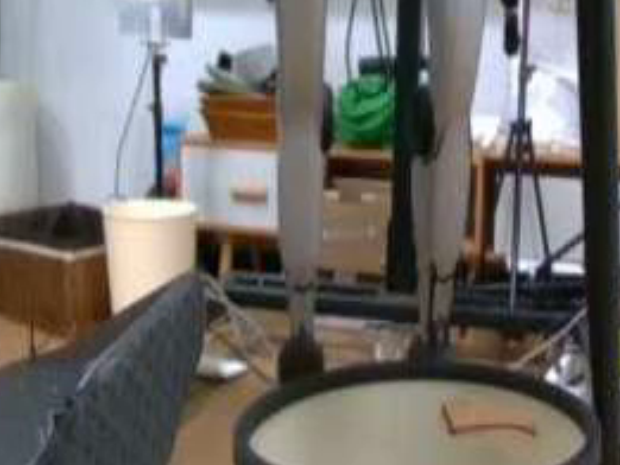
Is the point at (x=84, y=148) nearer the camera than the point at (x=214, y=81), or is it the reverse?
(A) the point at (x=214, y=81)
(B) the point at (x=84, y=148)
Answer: A
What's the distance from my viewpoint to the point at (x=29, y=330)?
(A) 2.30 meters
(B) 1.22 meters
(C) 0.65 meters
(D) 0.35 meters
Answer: A
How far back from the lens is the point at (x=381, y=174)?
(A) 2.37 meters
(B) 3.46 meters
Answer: A
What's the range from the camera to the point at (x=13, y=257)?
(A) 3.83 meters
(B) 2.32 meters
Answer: B
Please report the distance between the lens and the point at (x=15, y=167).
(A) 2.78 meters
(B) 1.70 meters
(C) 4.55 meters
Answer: A
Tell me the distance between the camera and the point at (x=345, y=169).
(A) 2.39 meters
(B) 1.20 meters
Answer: A
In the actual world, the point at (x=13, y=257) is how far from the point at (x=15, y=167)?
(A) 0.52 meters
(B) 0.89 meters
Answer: A
